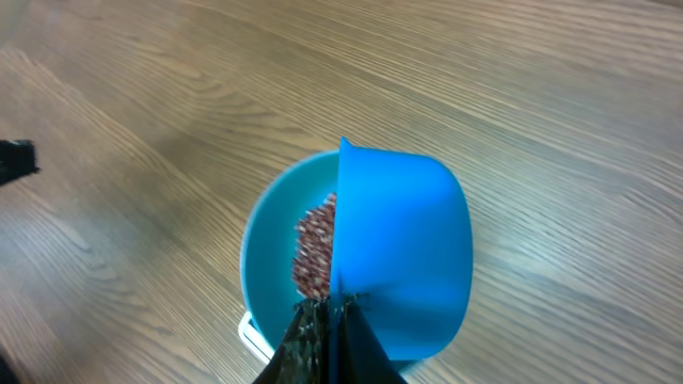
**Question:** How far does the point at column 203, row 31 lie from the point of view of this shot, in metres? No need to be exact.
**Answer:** 0.48 metres

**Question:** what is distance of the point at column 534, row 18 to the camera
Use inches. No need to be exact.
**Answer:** 13 inches

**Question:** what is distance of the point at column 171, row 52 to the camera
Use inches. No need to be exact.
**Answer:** 19 inches

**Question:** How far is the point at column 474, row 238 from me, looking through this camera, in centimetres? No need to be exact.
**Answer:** 32 centimetres

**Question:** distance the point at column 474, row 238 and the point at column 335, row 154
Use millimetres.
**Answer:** 156 millimetres

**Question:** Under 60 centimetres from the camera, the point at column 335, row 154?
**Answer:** yep

